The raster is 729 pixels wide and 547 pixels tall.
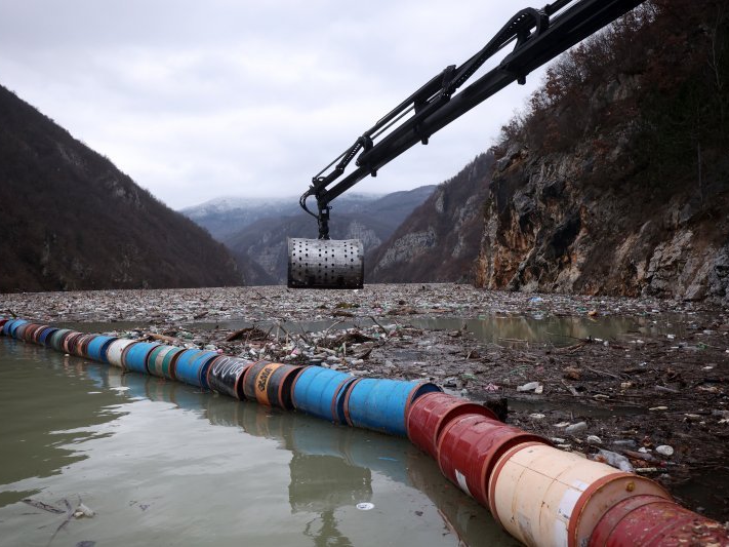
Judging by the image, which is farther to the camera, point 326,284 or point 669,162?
point 669,162

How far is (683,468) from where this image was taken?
261 cm

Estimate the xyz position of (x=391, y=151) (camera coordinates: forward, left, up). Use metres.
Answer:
(8.26, -0.43, 1.98)

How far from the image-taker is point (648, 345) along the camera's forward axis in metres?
6.17

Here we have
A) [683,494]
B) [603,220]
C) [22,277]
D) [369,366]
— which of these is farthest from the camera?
[22,277]

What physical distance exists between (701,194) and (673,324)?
6744mm

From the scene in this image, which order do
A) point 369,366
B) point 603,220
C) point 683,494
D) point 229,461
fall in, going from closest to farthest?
point 683,494
point 229,461
point 369,366
point 603,220

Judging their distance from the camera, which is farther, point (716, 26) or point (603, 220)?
point (603, 220)

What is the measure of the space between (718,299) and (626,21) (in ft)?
45.4

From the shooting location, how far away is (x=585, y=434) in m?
3.12

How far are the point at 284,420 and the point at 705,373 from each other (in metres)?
3.73

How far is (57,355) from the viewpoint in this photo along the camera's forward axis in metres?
6.87

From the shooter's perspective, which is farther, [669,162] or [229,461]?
[669,162]

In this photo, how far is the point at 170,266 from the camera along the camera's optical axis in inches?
2649

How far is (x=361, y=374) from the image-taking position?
15.8 ft

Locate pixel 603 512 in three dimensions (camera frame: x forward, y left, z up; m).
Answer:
(1.64, -0.76, -0.76)

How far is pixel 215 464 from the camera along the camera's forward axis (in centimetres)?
279

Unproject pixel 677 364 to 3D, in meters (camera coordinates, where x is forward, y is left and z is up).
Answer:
(5.03, -3.02, -0.88)

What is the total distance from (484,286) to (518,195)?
5.87 metres

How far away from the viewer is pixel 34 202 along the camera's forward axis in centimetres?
5140

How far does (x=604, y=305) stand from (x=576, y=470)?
11.3 m

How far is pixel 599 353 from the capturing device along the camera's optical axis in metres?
5.77

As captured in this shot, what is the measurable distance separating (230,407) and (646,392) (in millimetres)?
3309
